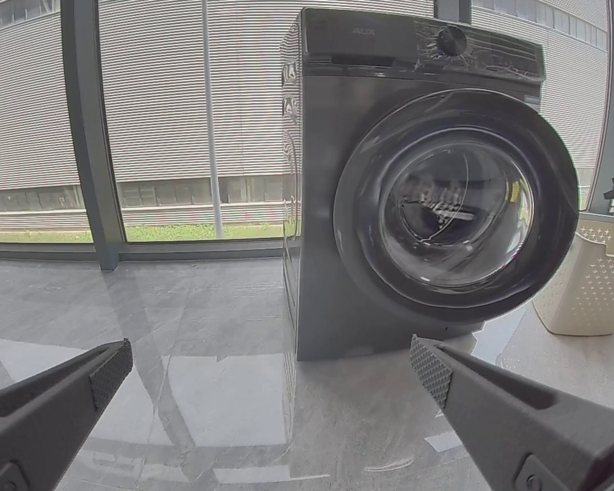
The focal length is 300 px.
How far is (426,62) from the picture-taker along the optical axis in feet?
1.535

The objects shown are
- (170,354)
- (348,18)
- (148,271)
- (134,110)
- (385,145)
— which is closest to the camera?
(348,18)

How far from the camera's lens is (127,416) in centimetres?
59.6

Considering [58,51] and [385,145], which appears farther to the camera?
[58,51]

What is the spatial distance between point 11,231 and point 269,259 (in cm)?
136.7

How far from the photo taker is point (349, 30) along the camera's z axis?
425 millimetres

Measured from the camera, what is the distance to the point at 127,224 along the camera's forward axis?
1.184 m

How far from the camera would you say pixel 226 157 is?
1127mm

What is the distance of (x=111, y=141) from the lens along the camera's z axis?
3.273ft

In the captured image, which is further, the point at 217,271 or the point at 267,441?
the point at 217,271

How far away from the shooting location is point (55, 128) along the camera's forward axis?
0.920 m

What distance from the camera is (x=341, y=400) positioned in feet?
2.331

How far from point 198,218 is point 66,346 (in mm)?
725

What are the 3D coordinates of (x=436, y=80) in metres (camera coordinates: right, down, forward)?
(0.255, -0.301, 0.492)

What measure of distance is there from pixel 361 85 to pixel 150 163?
37.59 inches

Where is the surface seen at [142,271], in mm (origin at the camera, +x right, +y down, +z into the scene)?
(-679, 128, 1136)

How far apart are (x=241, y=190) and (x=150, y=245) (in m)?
0.487

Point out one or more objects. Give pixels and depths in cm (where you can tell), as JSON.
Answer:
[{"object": "basket", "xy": [598, 288]}, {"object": "machine", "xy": [357, 55], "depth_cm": 44.2}]
